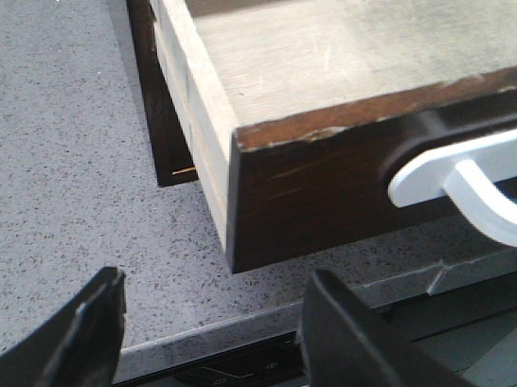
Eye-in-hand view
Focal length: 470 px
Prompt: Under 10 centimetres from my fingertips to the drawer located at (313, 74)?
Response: nope

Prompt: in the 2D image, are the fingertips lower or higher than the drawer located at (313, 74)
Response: lower

